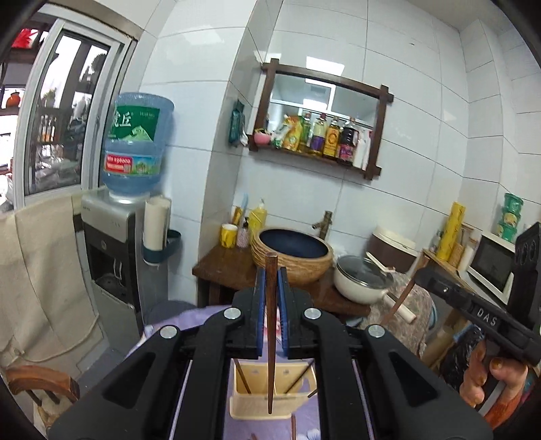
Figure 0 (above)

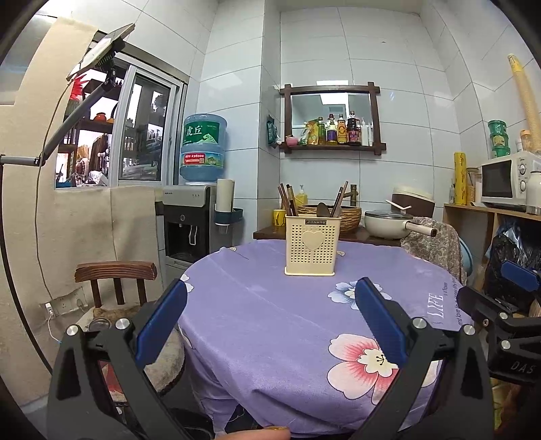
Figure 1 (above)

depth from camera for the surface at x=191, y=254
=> About 44.0in.
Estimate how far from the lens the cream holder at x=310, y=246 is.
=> About 20.4in.
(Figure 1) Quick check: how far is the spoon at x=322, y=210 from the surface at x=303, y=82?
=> About 54.4in.
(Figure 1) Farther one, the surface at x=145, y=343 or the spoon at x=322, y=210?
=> The spoon at x=322, y=210.
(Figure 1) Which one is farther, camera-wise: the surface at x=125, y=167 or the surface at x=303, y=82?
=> The surface at x=303, y=82.
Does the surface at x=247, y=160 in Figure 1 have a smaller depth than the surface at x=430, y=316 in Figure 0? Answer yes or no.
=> No.
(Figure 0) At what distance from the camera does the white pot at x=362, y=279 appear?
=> About 30.2in.
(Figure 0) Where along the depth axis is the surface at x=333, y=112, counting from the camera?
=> About 40.7in.
